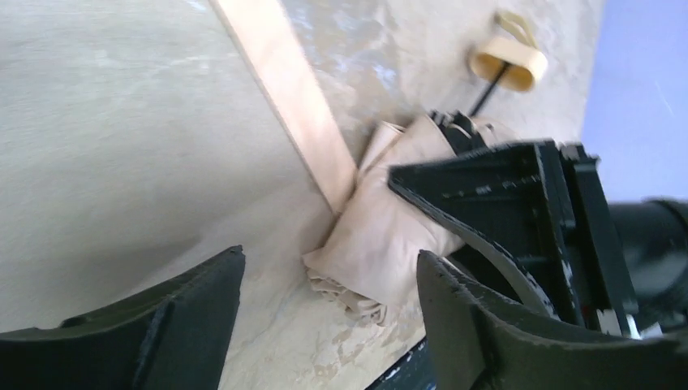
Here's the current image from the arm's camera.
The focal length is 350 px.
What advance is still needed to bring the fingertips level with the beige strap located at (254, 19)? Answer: 3.2 in more.
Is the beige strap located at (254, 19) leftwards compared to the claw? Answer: Yes
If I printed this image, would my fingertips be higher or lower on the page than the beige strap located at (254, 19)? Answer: In the image, the fingertips appear lower than the beige strap located at (254, 19).
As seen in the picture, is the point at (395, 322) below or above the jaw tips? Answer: The point at (395, 322) appears below the jaw tips in the picture.
